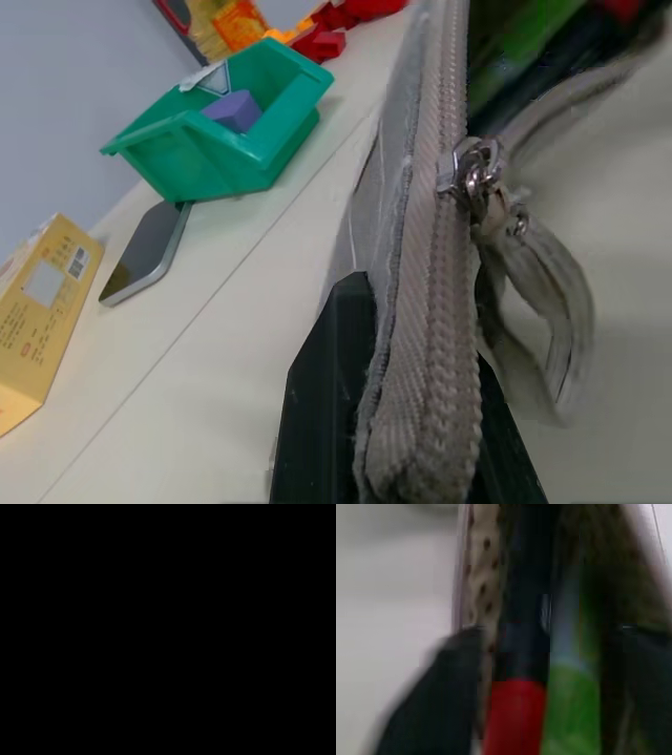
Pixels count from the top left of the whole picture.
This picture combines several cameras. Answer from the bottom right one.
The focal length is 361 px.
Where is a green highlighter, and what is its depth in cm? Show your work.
Pixel: (574, 704)
Edge pixels: (549, 671), (599, 675)
Size in pixels = sqrt((599 - 549)^2 + (675 - 671)^2) = 50 px
True size ≈ 1.6 cm
Distance = focal length * true size / size in pixels = 361 * 1.6 / 50 = 11.6 cm
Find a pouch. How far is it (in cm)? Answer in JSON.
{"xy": [480, 510], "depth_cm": 12.8}
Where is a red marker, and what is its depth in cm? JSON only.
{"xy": [519, 691], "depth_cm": 10.6}
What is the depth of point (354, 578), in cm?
14.0
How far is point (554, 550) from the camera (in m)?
0.13
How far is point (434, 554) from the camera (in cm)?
16.3
